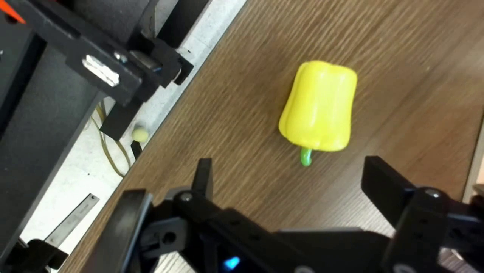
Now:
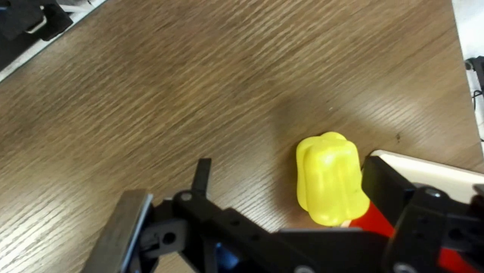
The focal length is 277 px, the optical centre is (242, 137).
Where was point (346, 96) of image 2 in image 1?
[440, 53]
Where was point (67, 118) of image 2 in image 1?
[209, 135]
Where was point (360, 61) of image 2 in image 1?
[446, 15]
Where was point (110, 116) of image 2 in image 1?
[237, 126]
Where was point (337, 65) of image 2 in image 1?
[422, 27]
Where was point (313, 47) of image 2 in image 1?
[393, 19]
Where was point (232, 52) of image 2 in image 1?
[320, 48]
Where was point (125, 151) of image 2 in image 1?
[253, 151]
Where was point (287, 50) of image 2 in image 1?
[368, 30]
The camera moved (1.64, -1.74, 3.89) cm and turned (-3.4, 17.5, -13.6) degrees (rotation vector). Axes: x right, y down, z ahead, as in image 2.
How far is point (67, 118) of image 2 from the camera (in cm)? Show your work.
Match in image 1: (209, 135)
Lens distortion: small
Without the rotation = (209, 135) rotated by (3.4, -17.5, 13.6) degrees = (121, 99)
Parallax in x = 121 − 67 = 54 px
Pixels from centre = 121 − 242 = -121 px
Depth = (focal length × move right − pixels from centre × move ahead) / parallax = (277 × 1.64 − (-121) × 3.89) / 54 = (454.28 − (-470.69)) / 54 = 924.97 / 54 = 17.1 cm
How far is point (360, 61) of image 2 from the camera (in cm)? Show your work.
Match in image 1: (446, 15)
Lens distortion: small
Without the rotation = (446, 15) rotated by (3.4, -17.5, 13.6) degrees = (360, 52)
Parallax in y = 52 − 61 = -9 px, too small to triangulate
Depth by eye ≈ 20.1 cm
